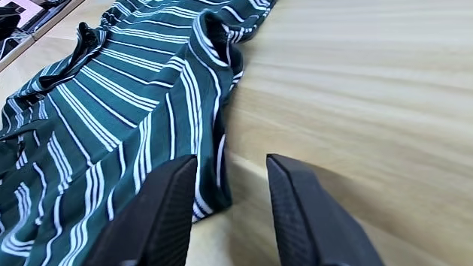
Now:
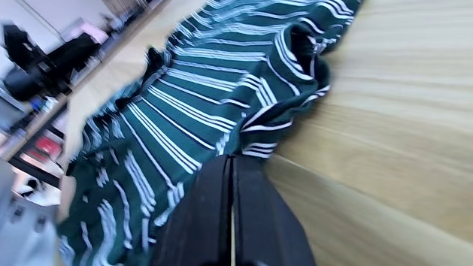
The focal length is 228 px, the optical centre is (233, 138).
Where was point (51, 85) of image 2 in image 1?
out of view
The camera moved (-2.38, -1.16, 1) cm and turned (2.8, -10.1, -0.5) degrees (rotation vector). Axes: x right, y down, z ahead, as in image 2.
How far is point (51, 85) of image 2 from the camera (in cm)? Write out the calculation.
Same point in image 1: out of view, so can't triangulate
Depth ≈ 34.6 cm
